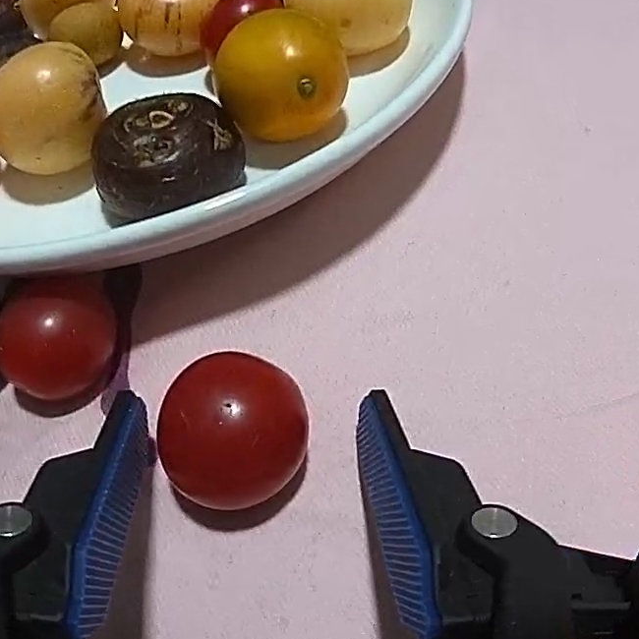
Operator: What's the actual width across the red tomato @ (231, 420), in mm?
Robot: 29 millimeters
Operator: Figure out whether the red tomato @ (231, 420) or the small dark round fruit @ (165, 154) is nearer the camera.
Robot: The red tomato
Operator: How far apart, point to point, are the white plate @ (29, 225) and the small dark round fruit @ (165, 154), in mm?
Robot: 53 millimeters
Operator: If I'm looking through this camera, how far away is the white plate @ (29, 225), in mm?
Robot: 172 millimeters
